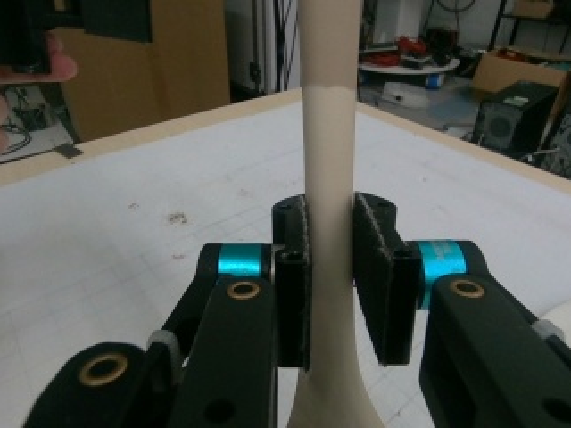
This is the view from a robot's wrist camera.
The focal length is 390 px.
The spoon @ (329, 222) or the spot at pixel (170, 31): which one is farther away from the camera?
The spot at pixel (170, 31)

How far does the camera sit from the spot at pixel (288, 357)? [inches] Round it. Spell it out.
Three inches

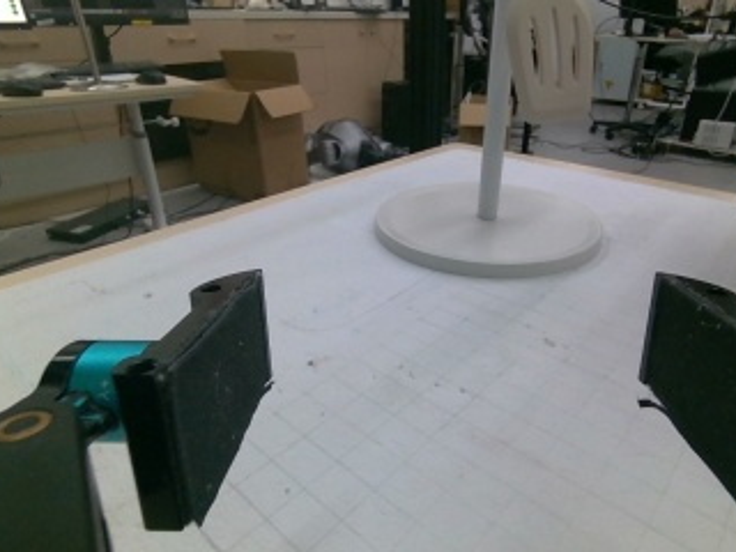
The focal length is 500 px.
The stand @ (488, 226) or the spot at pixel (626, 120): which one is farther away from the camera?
The spot at pixel (626, 120)

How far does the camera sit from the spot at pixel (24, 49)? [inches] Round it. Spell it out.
Seventy-eight inches

